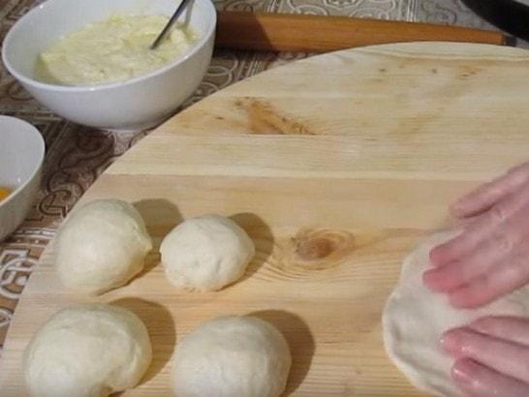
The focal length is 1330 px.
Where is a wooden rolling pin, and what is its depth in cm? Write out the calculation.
Position in the image: (331, 31)
Edge pixels: (218, 31), (506, 40)
Size in the image = √((506 − 218)² + (40 − 31)²) = 288 px
True size ≈ 22.9 cm
Distance from the camera = focal length × true size / size in the image = 1330 × 22.9 / 288 = 105.8 cm
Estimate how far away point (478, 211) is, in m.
0.837
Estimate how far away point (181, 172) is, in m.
0.888
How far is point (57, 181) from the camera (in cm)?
98.8
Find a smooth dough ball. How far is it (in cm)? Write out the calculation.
Position in the image: (101, 246)
Edge pixels: (63, 284), (138, 211)
Size in the image = √((138 − 63)² + (284 − 211)²) = 105 px
True size ≈ 6.3 cm
Distance from the camera = focal length × true size / size in the image = 1330 × 6.3 / 105 = 79.8 cm
